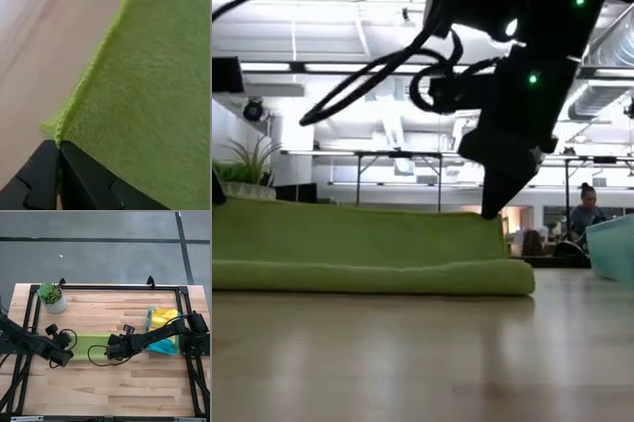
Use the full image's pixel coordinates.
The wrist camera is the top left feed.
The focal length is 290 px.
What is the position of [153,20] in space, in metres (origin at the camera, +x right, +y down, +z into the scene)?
(0.029, -0.054, 0.195)

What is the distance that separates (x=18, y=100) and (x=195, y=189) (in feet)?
0.400

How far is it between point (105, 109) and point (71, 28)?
0.068m

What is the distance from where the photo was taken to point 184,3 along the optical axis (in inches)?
7.65

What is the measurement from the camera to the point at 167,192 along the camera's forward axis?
16.6 centimetres

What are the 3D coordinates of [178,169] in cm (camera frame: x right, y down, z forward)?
(3.8, 3.4, 16.9)

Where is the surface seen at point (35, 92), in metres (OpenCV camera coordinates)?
(-0.049, -0.009, 0.200)

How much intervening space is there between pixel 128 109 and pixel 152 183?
4.4 centimetres

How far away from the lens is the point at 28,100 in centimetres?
19.9

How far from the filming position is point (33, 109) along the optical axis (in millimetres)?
196

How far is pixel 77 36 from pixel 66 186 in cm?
14.2

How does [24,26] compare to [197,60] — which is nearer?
[197,60]

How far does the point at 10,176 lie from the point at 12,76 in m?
0.072

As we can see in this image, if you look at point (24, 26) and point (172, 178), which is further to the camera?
point (24, 26)

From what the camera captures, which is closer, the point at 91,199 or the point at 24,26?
the point at 91,199

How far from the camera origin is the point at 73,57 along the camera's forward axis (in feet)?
0.666

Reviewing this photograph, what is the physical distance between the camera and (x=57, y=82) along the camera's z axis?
0.655ft

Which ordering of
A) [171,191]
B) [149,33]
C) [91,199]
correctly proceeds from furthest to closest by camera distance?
[149,33], [171,191], [91,199]

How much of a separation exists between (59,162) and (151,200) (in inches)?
1.24

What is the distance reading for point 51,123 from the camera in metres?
0.191

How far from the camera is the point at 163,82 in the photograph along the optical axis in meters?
0.182

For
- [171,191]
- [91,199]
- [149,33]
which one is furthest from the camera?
[149,33]

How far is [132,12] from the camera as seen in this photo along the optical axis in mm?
200
